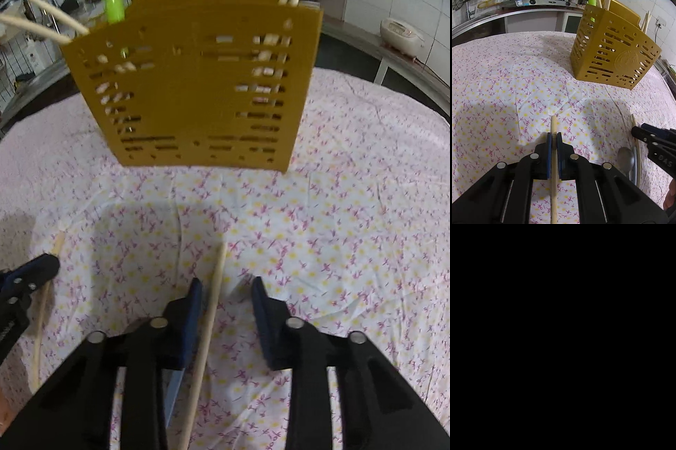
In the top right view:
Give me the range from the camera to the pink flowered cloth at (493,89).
I'd say 131 mm.
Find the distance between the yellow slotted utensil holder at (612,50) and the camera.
It's roughly 132 mm from the lens.
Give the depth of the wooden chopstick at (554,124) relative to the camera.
About 134 mm from the camera.
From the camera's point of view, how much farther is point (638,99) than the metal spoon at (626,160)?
Point (638,99) is 77 mm farther back.
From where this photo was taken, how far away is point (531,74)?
Roughly 159 mm from the viewpoint.
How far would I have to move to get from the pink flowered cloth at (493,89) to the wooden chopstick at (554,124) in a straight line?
It comes to 104 mm.
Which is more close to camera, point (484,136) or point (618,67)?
I'd say point (484,136).
